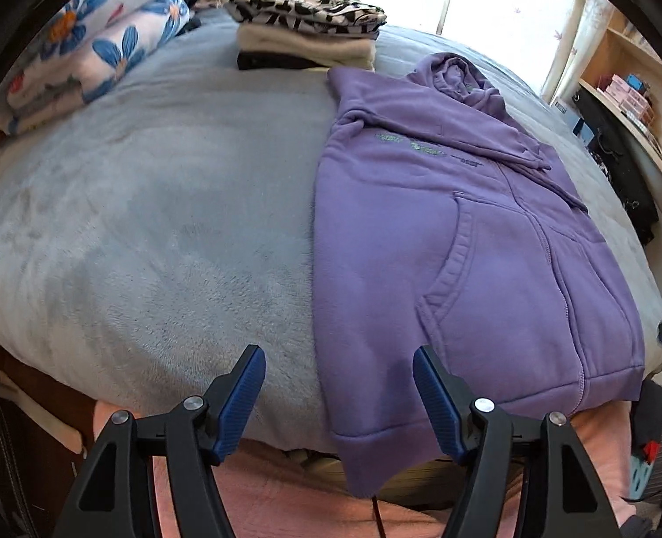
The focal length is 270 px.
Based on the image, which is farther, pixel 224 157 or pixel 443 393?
pixel 224 157

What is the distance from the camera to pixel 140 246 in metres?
0.17

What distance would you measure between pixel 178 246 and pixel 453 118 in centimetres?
39.2

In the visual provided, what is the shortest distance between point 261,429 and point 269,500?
0.292 ft

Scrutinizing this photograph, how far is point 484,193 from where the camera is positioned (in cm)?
25.7

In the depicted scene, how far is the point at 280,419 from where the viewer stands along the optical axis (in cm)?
13.2

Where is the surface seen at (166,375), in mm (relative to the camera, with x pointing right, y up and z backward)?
(-96, -60, -127)

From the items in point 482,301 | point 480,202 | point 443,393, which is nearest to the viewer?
point 443,393

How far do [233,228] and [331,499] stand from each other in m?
0.25

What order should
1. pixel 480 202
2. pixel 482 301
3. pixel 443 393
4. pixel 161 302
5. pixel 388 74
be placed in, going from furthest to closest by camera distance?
1. pixel 388 74
2. pixel 480 202
3. pixel 482 301
4. pixel 161 302
5. pixel 443 393

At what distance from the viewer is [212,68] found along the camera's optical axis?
1.277ft

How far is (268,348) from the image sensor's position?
14.5 centimetres

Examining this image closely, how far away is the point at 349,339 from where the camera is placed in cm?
14.7

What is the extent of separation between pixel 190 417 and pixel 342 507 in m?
0.21

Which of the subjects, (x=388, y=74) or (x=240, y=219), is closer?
(x=240, y=219)

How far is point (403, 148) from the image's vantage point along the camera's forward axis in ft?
0.91

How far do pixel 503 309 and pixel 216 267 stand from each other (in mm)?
205

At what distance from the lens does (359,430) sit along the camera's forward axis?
0.414ft

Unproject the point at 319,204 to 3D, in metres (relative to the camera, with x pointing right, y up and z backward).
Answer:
(-0.009, 0.050, -0.204)

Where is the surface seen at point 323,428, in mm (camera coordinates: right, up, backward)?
(-4, -89, -133)

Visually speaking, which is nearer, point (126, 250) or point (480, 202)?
point (126, 250)

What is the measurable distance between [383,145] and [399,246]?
14.7 centimetres

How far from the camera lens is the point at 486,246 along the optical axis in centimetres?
20.2
